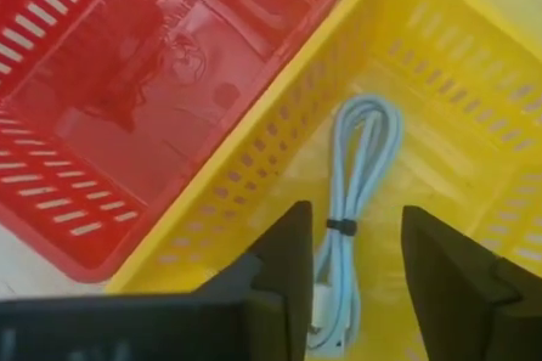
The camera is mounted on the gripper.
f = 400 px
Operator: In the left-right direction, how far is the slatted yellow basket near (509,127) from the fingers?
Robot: Right by 2.7 inches.
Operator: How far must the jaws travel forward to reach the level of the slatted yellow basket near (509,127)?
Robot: Roughly 2.8 inches.
